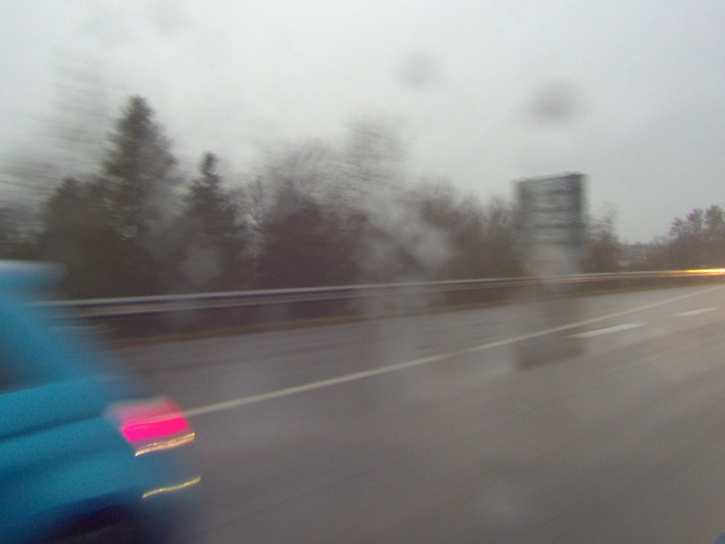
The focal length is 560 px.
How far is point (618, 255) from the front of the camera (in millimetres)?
33494

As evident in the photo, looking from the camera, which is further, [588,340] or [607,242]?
[607,242]

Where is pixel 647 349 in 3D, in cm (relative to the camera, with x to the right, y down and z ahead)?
(431, 114, 914)

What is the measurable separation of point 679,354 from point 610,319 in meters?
4.53

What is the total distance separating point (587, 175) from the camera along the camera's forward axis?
2311 cm

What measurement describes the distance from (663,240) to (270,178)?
31560mm

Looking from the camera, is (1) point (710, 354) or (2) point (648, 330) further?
(2) point (648, 330)

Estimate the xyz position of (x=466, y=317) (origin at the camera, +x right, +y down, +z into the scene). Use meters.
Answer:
(2.31, 0.98, 13.03)

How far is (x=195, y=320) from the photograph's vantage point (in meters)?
15.5

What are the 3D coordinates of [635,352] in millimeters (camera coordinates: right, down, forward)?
(4072, 1148, 8982)

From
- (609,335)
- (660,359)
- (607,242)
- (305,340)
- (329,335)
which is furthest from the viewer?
(607,242)

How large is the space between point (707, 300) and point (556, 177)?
7297mm

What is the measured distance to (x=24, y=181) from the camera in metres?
12.8

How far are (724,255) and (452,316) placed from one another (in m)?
50.5

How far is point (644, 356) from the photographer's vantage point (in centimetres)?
878

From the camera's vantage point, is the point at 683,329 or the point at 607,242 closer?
the point at 683,329

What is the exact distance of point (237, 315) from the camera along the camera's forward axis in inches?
594

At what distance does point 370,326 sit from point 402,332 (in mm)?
945

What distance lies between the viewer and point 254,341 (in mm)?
9097

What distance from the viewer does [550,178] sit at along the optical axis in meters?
24.1

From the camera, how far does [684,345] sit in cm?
968

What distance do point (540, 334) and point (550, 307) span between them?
5721mm

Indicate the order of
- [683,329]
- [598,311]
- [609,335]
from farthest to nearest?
1. [598,311]
2. [683,329]
3. [609,335]
